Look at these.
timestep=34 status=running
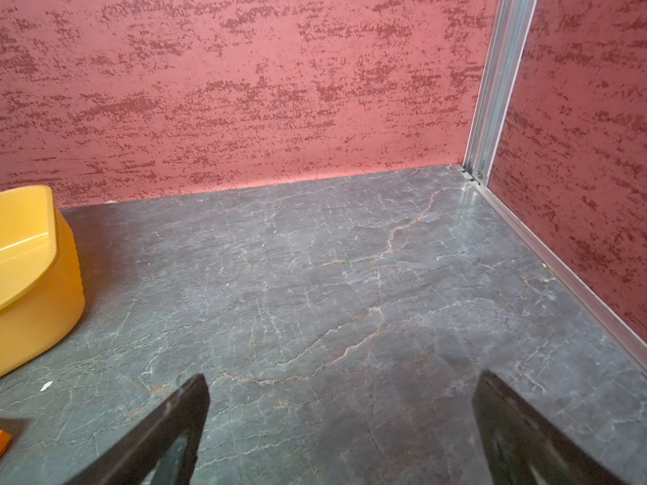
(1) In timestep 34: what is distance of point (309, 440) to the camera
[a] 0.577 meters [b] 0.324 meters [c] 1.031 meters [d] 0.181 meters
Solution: [d]
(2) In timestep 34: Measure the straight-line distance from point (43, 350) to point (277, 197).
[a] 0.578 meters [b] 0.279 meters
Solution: [b]
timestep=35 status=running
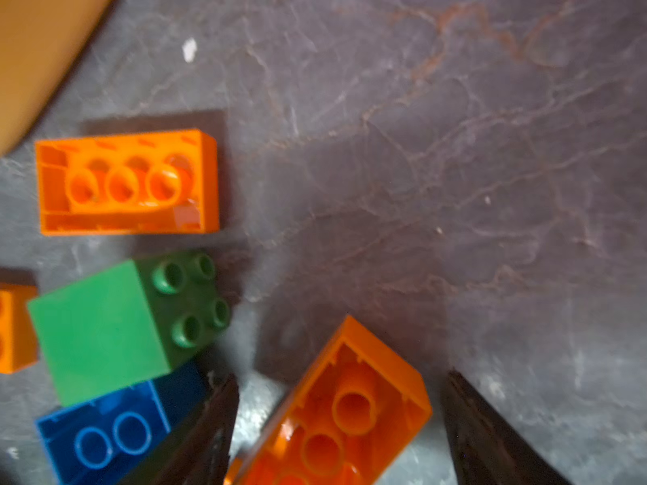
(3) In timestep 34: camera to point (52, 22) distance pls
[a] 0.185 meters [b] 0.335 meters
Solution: [b]
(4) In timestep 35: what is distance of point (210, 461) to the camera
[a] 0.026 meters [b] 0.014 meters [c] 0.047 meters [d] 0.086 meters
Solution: [d]
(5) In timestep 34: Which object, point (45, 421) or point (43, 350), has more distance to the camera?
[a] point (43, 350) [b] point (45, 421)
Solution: [a]
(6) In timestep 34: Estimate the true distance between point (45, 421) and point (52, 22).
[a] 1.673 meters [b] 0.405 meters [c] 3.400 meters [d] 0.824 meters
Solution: [b]
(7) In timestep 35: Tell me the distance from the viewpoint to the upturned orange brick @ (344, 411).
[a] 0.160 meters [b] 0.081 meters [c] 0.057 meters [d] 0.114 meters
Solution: [b]
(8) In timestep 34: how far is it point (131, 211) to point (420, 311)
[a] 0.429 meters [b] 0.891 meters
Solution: [a]
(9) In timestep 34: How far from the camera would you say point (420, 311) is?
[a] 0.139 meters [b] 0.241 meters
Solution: [b]
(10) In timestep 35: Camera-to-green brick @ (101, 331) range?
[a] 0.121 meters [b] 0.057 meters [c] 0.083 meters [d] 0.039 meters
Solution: [c]
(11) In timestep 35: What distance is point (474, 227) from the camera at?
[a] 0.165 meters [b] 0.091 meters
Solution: [b]
